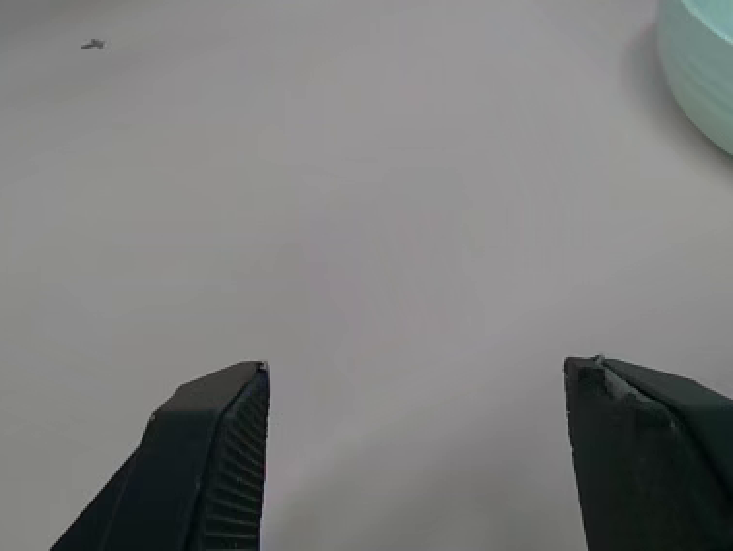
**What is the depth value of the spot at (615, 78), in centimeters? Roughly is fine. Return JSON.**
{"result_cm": 30}

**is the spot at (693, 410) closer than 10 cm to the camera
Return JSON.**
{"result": true}

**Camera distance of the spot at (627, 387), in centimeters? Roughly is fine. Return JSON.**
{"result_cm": 8}

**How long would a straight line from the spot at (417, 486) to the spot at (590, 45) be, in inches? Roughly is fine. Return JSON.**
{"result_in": 9}

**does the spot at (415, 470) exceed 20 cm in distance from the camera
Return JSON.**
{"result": false}

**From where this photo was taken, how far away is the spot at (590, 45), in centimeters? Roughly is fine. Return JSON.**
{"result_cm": 32}

